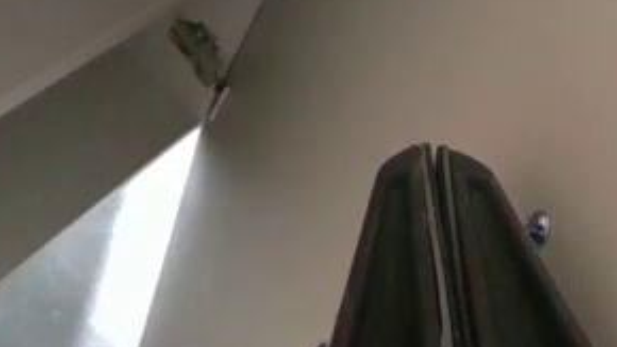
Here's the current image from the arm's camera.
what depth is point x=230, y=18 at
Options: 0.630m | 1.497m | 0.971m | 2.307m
0.630m
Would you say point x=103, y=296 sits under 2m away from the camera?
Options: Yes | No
Yes
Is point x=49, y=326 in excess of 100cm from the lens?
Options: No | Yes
No
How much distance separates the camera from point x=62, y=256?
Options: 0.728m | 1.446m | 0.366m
0.728m
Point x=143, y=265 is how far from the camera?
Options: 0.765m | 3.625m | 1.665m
0.765m
